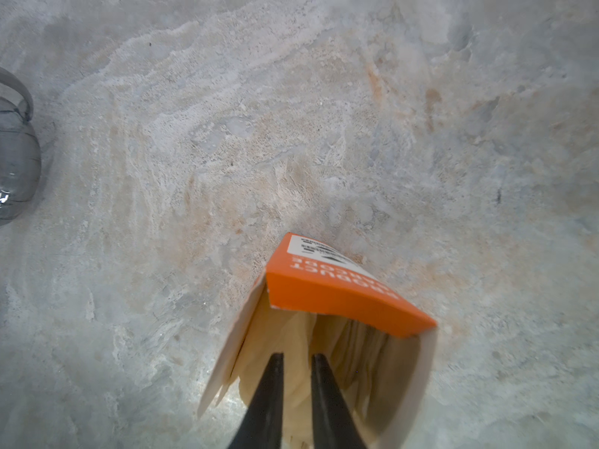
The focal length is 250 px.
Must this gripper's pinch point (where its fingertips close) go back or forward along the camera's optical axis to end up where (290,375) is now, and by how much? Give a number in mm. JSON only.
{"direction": "forward", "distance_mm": 32}

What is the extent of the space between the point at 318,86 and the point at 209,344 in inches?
8.15

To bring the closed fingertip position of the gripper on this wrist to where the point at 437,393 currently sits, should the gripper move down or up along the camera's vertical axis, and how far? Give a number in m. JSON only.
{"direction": "down", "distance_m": 0.061}

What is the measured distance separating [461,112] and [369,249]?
0.378ft

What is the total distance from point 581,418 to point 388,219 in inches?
6.84

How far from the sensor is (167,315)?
202mm

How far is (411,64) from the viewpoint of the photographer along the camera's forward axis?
0.19 m

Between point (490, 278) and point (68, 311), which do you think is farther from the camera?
point (68, 311)

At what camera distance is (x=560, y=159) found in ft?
0.57

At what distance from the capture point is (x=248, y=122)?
200mm

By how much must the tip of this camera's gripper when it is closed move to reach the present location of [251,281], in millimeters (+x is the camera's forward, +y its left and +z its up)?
(101, 36, 8)

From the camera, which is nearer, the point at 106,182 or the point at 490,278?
the point at 490,278

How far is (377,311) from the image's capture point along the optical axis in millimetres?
77

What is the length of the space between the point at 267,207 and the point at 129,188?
0.391ft

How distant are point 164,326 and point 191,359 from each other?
1.28 inches

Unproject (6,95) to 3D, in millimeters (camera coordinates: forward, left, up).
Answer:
(225, 266, 110)

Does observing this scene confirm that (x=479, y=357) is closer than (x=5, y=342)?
Yes

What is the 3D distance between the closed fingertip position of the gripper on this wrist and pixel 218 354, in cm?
12.8

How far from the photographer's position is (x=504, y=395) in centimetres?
17.3

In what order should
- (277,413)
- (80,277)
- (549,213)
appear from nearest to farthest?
(277,413), (549,213), (80,277)

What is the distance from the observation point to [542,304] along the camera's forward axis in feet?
0.56

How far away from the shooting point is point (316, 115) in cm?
19.4

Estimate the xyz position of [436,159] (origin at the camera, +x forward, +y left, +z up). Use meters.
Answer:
(0.183, -0.100, 0.044)

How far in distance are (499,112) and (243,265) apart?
0.21 m

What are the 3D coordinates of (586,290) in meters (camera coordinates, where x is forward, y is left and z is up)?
(0.170, -0.192, -0.041)

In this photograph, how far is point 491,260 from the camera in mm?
177

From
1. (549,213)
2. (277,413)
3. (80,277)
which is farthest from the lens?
(80,277)
